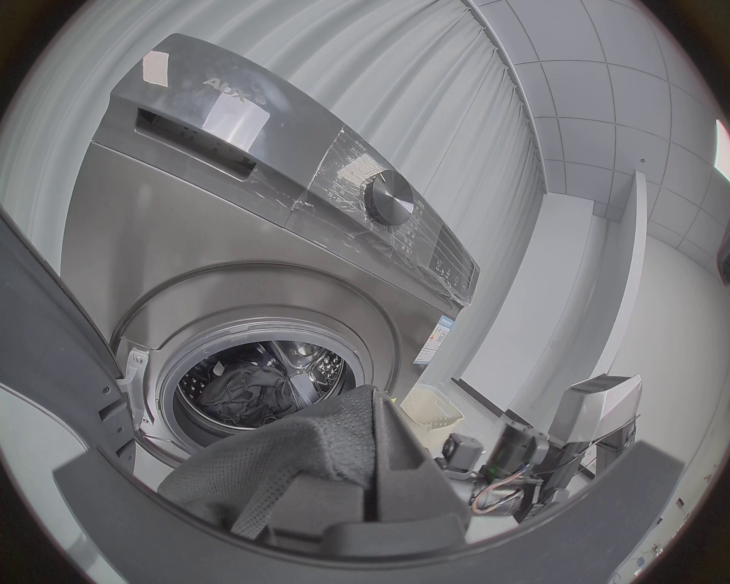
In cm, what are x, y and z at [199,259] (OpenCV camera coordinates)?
(-14.5, -2.7, 14.3)

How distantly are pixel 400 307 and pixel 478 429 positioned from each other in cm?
185.7

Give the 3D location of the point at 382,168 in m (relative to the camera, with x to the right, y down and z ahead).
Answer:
(0.020, -0.136, 0.198)

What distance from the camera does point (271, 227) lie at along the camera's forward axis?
0.535ft

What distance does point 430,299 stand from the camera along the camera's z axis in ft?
1.054

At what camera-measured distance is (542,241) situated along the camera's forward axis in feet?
5.978

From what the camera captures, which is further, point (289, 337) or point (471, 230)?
point (471, 230)

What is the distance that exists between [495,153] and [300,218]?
168.7cm

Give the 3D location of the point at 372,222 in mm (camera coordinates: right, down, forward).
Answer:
(9, -73, 206)

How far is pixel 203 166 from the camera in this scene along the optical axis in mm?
115

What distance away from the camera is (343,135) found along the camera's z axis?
0.540 feet

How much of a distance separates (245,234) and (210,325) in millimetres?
105

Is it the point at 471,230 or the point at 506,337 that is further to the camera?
the point at 506,337

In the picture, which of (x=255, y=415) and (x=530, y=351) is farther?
(x=530, y=351)

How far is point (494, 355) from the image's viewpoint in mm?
1964

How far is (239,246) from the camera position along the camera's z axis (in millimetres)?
156

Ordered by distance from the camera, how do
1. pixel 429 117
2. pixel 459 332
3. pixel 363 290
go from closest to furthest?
pixel 363 290
pixel 429 117
pixel 459 332

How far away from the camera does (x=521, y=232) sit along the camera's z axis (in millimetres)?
1718

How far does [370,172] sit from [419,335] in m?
0.279

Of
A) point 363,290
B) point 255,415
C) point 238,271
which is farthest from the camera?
point 255,415

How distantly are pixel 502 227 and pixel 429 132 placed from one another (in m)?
1.121

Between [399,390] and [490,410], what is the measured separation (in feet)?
7.612

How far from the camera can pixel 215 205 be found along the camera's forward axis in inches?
5.21
